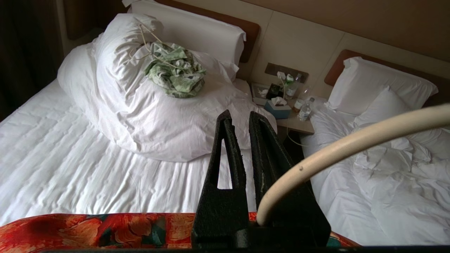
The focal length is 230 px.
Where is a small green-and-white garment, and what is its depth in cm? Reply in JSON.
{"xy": [180, 80], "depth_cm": 95.8}
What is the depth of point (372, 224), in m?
1.055
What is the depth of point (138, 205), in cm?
85.7
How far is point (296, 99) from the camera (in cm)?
184.8
